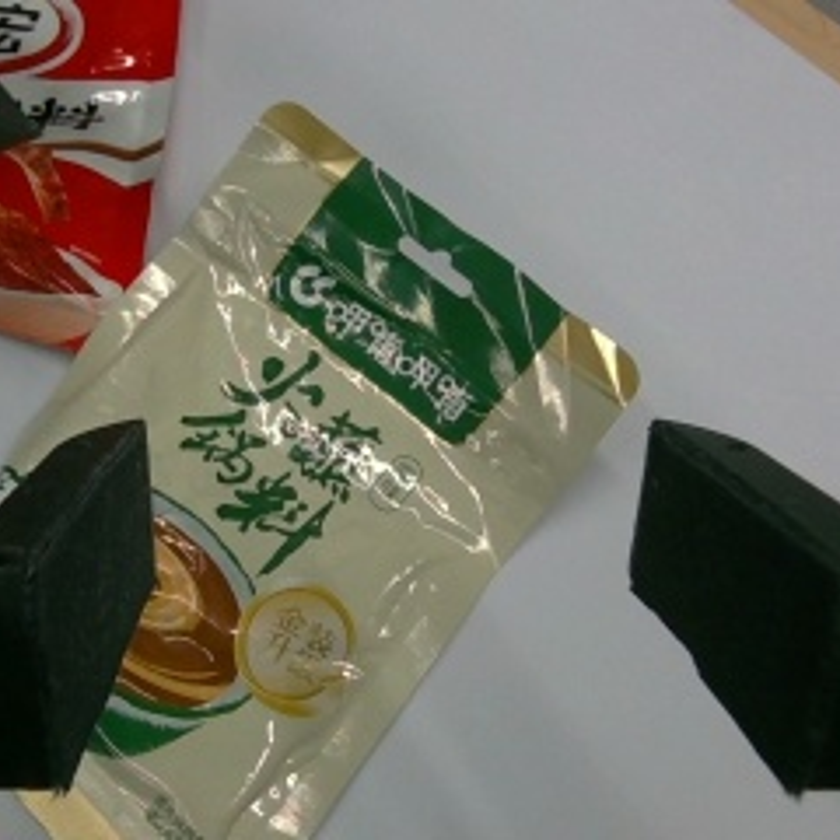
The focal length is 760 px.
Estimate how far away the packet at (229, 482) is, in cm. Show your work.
Actual span ≈ 12.0 cm
Endpoints: (91, 341), (417, 673)
Span in the image = √((417 − 91)² + (673 − 341)²) = 465 px
Depth = focal length × actual span ÷ span in the image = 760 × 12.0 ÷ 465 = 19.6 cm
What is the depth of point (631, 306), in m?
0.26
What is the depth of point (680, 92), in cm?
32.2
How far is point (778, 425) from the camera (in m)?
0.24
